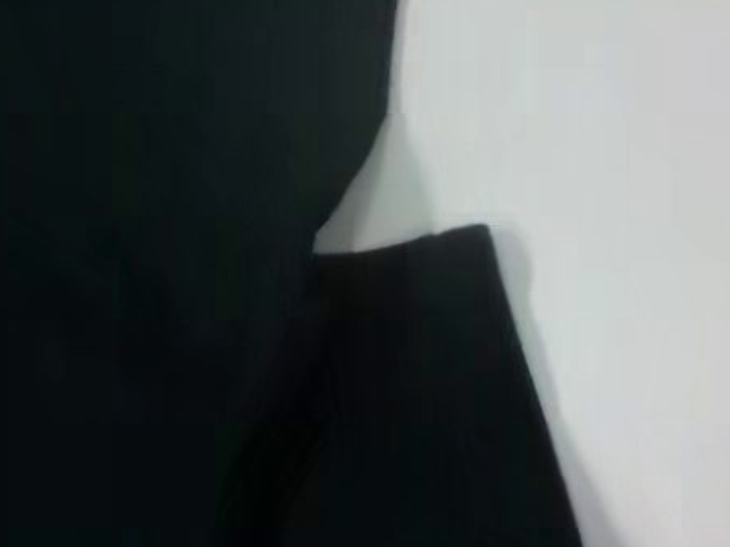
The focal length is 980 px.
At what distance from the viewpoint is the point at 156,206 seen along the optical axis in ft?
0.85

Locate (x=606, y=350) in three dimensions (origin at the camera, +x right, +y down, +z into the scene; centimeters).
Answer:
(5.3, 1.7, 21.9)

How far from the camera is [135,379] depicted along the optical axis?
0.778ft

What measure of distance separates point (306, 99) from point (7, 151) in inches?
3.41

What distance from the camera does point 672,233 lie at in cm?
22.8

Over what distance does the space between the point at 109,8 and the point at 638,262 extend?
0.17m

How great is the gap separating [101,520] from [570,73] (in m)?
0.16

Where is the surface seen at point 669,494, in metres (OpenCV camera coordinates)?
(0.062, 0.045, 0.204)

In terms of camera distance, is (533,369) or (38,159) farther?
(38,159)

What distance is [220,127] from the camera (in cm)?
26.5

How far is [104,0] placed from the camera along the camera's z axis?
11.44 inches

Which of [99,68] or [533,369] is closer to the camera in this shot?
[533,369]

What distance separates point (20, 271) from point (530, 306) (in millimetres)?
132

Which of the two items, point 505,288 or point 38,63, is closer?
point 505,288

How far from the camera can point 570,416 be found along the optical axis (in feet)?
0.70

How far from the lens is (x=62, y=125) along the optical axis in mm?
275

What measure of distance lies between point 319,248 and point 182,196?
0.04 meters

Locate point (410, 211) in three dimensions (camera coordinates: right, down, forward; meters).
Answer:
(0.011, -0.015, 0.243)

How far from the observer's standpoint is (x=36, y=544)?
0.23 m

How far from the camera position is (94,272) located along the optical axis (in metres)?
0.25

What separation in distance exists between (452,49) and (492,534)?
12.6 cm
